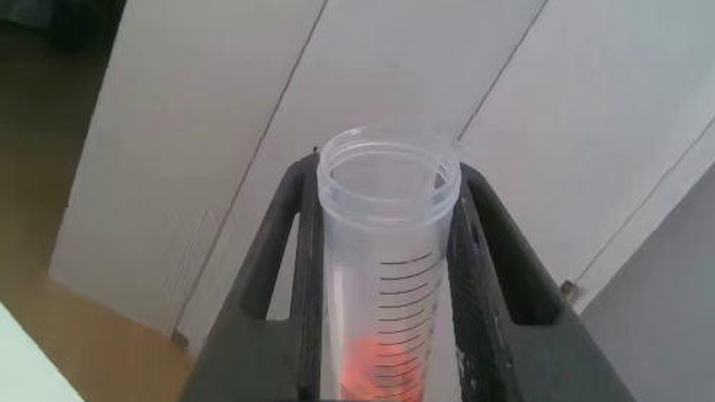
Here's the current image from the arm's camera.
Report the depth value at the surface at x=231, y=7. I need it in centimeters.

98.3 centimeters or so.

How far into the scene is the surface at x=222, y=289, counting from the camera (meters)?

It's about 1.256 meters away.

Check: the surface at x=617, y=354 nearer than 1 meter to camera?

Yep

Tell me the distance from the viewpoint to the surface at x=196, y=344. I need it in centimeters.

It's 134.6 centimeters away.

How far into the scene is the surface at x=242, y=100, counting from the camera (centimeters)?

Roughly 106.8 centimeters from the viewpoint.

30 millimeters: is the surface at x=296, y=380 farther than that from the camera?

Yep

